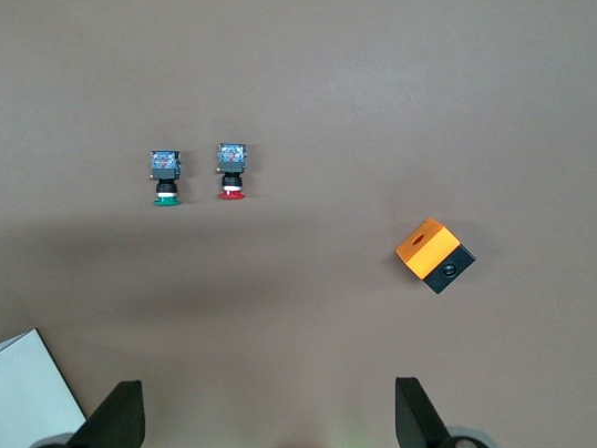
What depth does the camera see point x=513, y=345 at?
About 67.7 centimetres.
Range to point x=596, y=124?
60.9 centimetres or so.
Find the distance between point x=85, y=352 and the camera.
Depth: 69.3 centimetres.
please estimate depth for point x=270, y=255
Approximately 65.8 centimetres.
